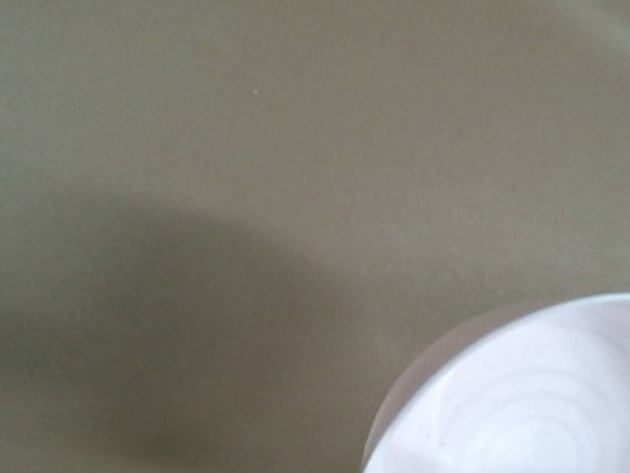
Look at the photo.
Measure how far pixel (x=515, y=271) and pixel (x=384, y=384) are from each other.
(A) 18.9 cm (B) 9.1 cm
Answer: (B) 9.1 cm
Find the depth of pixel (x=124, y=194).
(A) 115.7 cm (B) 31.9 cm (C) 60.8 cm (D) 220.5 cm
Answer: (B) 31.9 cm
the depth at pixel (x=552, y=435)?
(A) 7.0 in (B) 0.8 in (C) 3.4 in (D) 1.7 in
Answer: (A) 7.0 in
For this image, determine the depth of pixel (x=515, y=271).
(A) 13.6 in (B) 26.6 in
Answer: (A) 13.6 in
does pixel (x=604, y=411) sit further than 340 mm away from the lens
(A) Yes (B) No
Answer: (B) No
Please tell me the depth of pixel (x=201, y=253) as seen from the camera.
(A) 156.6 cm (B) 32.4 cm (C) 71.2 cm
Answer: (B) 32.4 cm
